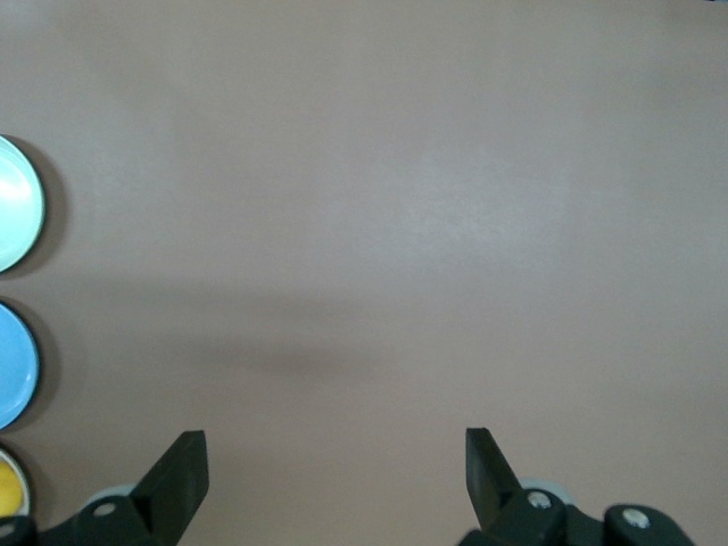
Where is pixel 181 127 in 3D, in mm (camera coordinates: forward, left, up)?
(585, 248, 196)

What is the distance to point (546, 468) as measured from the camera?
598 millimetres

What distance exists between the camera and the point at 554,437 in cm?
59.6

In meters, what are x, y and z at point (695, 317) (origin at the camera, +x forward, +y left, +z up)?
(0.582, -0.439, -0.058)

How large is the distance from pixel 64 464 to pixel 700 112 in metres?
0.985

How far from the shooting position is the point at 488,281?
58.7 centimetres

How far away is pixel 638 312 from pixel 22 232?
32.93 inches

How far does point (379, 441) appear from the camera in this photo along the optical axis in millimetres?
602

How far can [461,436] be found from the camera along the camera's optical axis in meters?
0.599

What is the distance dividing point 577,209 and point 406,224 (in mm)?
226

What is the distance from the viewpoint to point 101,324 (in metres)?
0.603

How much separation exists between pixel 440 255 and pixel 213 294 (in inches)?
12.26

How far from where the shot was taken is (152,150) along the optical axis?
588 millimetres

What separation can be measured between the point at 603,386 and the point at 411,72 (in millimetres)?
491

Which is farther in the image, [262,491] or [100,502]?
[262,491]

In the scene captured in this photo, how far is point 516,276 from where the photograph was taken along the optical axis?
58.6 cm

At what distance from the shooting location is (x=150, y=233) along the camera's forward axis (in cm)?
59.5

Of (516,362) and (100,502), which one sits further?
(516,362)

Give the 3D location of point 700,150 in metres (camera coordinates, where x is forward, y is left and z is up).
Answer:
(0.570, -0.435, 0.162)

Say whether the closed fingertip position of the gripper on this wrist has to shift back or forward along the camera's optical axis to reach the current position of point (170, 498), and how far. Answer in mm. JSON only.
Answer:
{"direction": "back", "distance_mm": 44}

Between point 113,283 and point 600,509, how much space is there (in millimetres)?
737

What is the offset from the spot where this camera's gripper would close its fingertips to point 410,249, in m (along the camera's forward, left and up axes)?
(0.424, -0.068, 0.093)

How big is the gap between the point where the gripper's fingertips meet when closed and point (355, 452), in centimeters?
47.7

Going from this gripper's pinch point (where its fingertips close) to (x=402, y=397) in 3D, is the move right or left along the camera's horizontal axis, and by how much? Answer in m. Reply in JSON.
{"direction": "right", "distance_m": 0.059}
